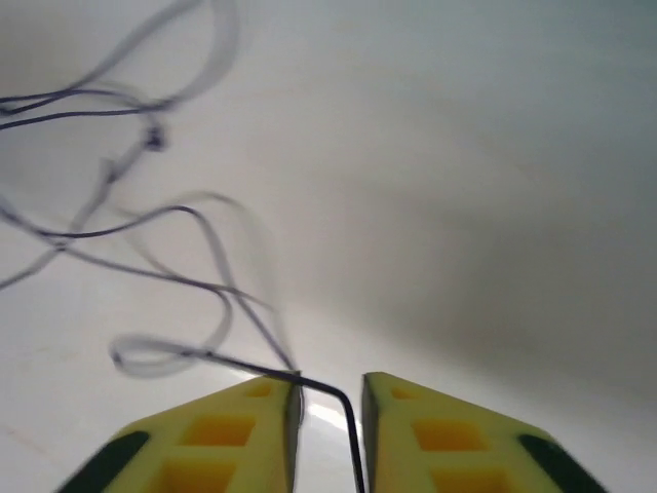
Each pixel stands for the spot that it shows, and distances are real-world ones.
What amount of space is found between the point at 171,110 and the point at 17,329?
5.54 inches

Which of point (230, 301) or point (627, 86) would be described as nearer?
point (627, 86)

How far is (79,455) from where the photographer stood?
0.191 meters

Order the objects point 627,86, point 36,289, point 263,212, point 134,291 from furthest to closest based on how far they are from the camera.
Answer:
point 36,289 > point 134,291 > point 263,212 > point 627,86

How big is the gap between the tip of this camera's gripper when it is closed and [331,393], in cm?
6.2

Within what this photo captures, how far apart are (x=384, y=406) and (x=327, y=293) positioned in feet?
0.268

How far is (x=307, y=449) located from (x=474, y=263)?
0.309ft

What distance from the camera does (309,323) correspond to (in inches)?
6.12

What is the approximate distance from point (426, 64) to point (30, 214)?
205 mm

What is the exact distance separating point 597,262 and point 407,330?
0.210 feet

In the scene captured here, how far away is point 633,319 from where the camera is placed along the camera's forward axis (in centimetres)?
12.1

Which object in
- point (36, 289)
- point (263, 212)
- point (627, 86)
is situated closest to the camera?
point (627, 86)

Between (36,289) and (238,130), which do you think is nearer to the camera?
(238,130)

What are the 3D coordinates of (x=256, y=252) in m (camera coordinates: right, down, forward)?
(-0.029, 0.002, 0.164)

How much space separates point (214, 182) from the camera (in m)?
0.171

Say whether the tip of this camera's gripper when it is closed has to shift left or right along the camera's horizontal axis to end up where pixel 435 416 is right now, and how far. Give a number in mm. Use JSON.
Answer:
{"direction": "right", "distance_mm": 18}

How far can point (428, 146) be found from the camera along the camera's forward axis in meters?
0.143

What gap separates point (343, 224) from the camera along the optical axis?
152 millimetres

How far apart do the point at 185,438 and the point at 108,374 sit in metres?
0.147

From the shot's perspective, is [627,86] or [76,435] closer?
[627,86]

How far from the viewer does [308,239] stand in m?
0.156

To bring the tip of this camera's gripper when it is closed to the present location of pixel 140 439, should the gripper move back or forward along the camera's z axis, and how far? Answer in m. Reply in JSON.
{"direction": "back", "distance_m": 0.032}

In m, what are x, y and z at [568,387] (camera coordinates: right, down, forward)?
(0.077, 0.045, 0.127)

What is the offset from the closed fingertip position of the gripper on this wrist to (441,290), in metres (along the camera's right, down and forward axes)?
(0.039, -0.019, 0.046)

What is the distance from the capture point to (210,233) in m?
0.171

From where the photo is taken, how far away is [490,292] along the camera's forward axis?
0.442ft

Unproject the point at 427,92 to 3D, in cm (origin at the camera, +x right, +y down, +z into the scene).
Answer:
(3.6, -5.5, 14.3)
